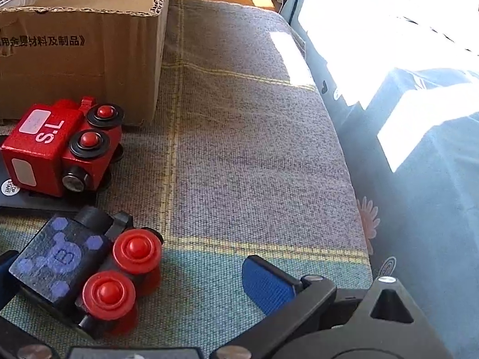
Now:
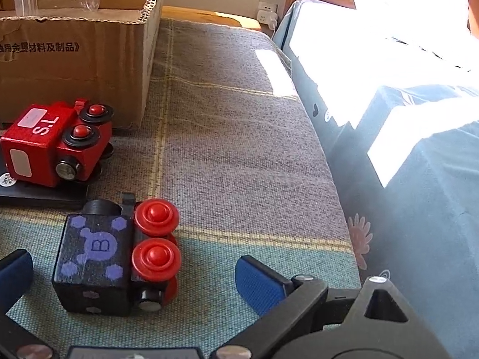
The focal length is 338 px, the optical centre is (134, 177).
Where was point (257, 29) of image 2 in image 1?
[270, 8]
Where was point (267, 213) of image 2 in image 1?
[285, 221]
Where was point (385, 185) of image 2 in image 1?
[394, 170]
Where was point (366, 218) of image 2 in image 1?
[374, 202]
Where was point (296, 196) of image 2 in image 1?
[314, 201]
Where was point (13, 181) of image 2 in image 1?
[16, 189]
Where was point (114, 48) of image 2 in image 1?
[123, 42]
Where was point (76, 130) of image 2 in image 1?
[84, 139]
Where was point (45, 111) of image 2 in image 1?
[48, 113]
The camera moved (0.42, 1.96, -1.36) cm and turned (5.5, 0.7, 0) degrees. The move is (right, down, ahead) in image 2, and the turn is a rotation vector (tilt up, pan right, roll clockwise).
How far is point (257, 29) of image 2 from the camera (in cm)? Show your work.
Same point in image 1: (270, 8)
Lens distortion: too large to triangulate
Depth by eye ≈ 40.0 cm
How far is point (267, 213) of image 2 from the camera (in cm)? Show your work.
Same point in image 1: (285, 221)
Lens distortion: too large to triangulate
Depth by eye ≈ 18.1 cm
